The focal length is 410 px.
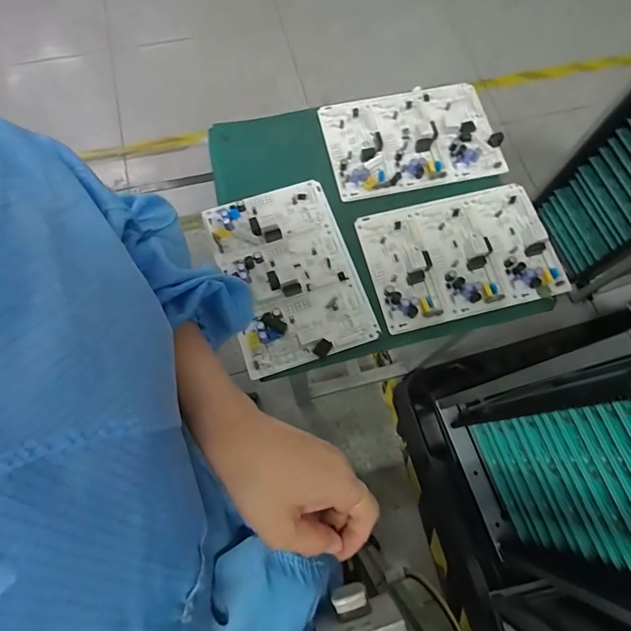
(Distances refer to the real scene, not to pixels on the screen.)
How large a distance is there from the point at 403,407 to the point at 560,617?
473 mm

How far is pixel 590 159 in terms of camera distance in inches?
37.17

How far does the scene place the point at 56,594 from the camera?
0.525ft

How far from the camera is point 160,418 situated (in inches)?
8.47

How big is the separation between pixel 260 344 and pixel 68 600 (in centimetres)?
31.4

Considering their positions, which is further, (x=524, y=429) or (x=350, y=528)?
(x=524, y=429)

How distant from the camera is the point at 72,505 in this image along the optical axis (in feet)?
0.548

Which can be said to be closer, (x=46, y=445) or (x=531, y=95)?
(x=46, y=445)

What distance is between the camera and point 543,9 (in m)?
1.664

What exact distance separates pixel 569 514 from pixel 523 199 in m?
0.482

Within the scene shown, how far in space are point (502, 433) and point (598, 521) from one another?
7.03 inches

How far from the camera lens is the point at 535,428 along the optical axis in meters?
0.643

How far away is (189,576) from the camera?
0.235 meters

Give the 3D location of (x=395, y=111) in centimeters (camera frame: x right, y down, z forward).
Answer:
(11.0, -28.0, 56.8)

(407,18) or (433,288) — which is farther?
(407,18)

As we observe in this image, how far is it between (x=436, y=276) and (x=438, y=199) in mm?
107

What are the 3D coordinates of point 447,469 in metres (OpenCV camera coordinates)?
(0.300, 0.349, 0.937)

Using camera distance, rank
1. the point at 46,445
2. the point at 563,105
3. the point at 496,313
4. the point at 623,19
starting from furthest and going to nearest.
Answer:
the point at 623,19 → the point at 563,105 → the point at 496,313 → the point at 46,445

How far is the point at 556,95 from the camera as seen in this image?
1278mm

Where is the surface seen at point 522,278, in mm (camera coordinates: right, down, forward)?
(243, -44, 484)

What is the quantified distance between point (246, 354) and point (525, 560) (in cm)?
61.3

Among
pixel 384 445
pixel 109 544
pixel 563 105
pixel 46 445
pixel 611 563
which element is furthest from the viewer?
pixel 563 105

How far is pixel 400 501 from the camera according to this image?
3.278 feet
